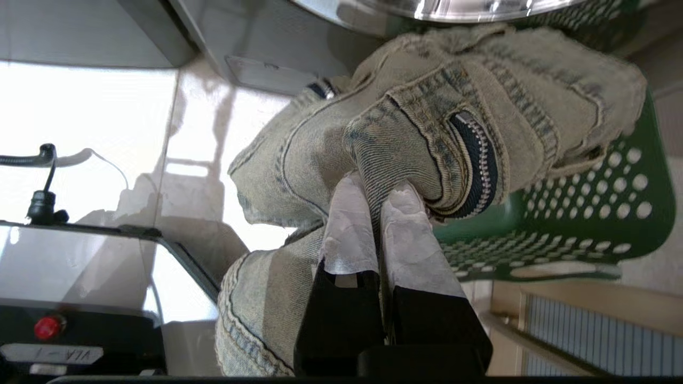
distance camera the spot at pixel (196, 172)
About 70.3 cm.
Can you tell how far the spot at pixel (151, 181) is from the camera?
About 69.3 cm.
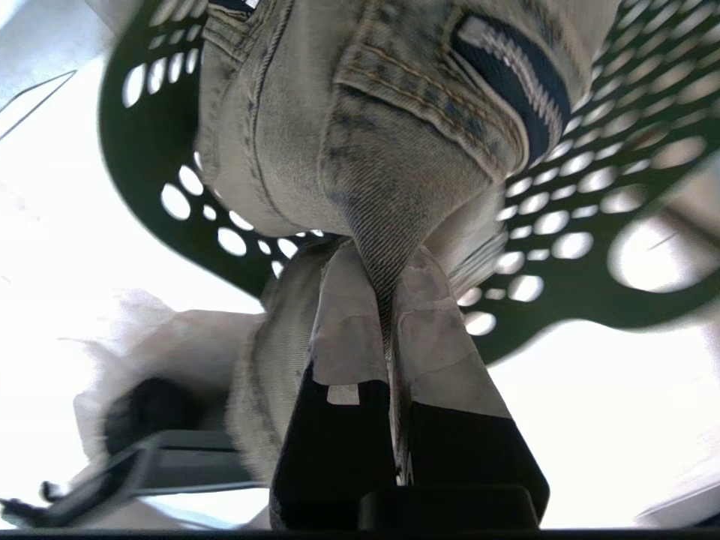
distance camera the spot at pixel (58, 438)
About 71.0 cm.
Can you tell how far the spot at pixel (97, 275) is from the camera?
About 59.8 cm.
